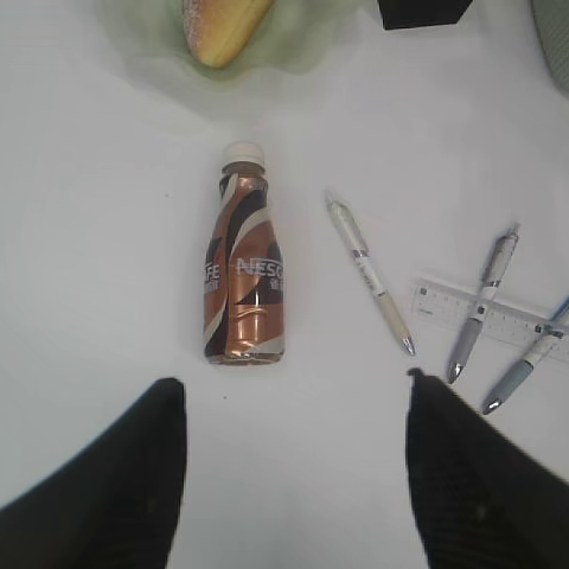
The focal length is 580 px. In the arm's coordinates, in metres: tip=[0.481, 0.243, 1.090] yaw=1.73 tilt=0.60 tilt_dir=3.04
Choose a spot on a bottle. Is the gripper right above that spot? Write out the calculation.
Bottle: pixel (243, 332)
Going straight down, the gripper lands at: (216, 396)
Offset right in the picture ≈ 0.014 m
Offset up in the picture ≈ 0.042 m
Picture right, in the arm's axes = (cos(yaw), sin(yaw)) = (cos(1.73), sin(1.73)) = (-0.159, 0.987)
Picture up, in the arm's axes = (-sin(yaw), cos(yaw)) = (-0.987, -0.159)
Move = offset right * picture right + offset up * picture up = 0.014 * (-0.159, 0.987) + 0.042 * (-0.987, -0.159) = (-0.044, 0.007) m
New position = tip + move = (0.481, 0.243) + (-0.044, 0.007) = (0.437, 0.250) m
Distance to move = sqrt((-0.044)^2 + 0.007^2) = 0.045 m
Lined up (within 0.02 m)? 0.045 >= 0.02, so no
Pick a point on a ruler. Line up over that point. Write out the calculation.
Ruler: pixel (443, 305)
Going straight down, the gripper lands at: (216, 396)
Offset right in the picture ≈ 0.180 m
Offset up in the picture ≈ 0.074 m
Picture right, in the arm's axes = (cos(yaw), sin(yaw)) = (cos(1.73), sin(1.73)) = (-0.159, 0.987)
Picture up, in the arm's axes = (-sin(yaw), cos(yaw)) = (-0.987, -0.159)
Move = offset right * picture right + offset up * picture up = 0.180 * (-0.159, 0.987) + 0.074 * (-0.987, -0.159) = (-0.102, 0.166) m
New position = tip + move = (0.481, 0.243) + (-0.102, 0.166) = (0.379, 0.409) m
Distance to move = sqrt((-0.102)^2 + 0.166^2) = 0.195 m
Already lined up (within 0.02 m)? 0.195 >= 0.02, so no
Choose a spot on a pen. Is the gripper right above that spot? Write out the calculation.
Pen: pixel (340, 213)
Going straight down, the gripper lands at: (216, 396)
Offset right in the picture ≈ 0.094 m
Offset up in the picture ≈ 0.144 m
Picture right, in the arm's axes = (cos(yaw), sin(yaw)) = (cos(1.73), sin(1.73)) = (-0.159, 0.987)
Picture up, in the arm's axes = (-sin(yaw), cos(yaw)) = (-0.987, -0.159)
Move = offset right * picture right + offset up * picture up = 0.094 * (-0.159, 0.987) + 0.144 * (-0.987, -0.159) = (-0.157, 0.070) m
New position = tip + move = (0.481, 0.243) + (-0.157, 0.070) = (0.324, 0.313) m
Distance to move = sqrt((-0.157)^2 + 0.070^2) = 0.172 m
Lined up (within 0.02 m)? 0.172 >= 0.02, so no
